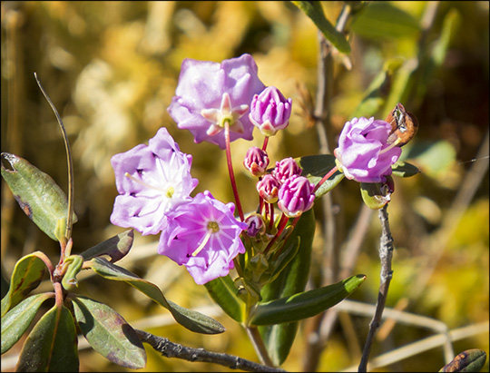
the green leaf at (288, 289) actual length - 3 centimeters
